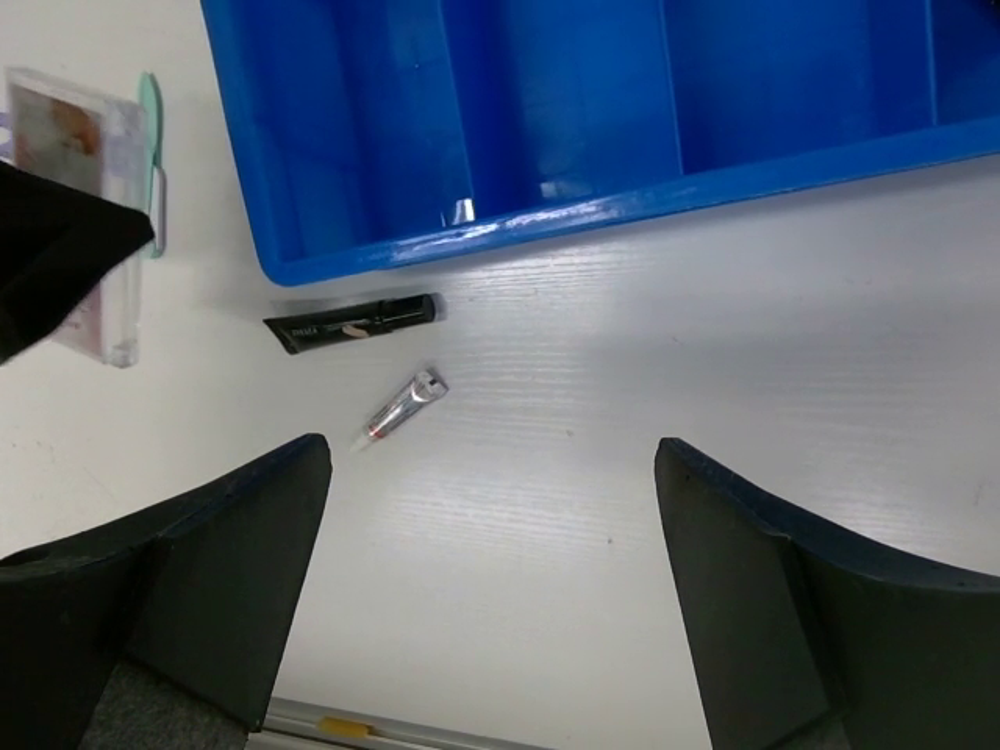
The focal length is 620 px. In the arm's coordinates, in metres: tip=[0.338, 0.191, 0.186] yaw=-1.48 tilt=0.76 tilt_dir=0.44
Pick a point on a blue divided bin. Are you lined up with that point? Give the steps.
Blue divided bin: at (574, 116)
Where the gripper would land if it went straight down: (607, 356)
Error right in the picture ~ -0.019 m
Error up in the picture ~ 0.114 m
Picture right, in the arm's axes = (cos(yaw), sin(yaw)) = (cos(-1.48), sin(-1.48)) = (0.091, -0.996)
Picture up, in the arm's axes = (-sin(yaw), cos(yaw)) = (0.996, 0.091)
Move = error right * picture right + error up * picture up = -0.019 * (0.091, -0.996) + 0.114 * (0.996, 0.091) = (0.112, 0.029) m
New position = tip + move = (0.338, 0.191) + (0.112, 0.029) = (0.450, 0.220) m
Distance to move = sqrt(0.112**2 + 0.029**2) = 0.116 m
Lined up (within 0.02 m)? 0.116 >= 0.02, so no
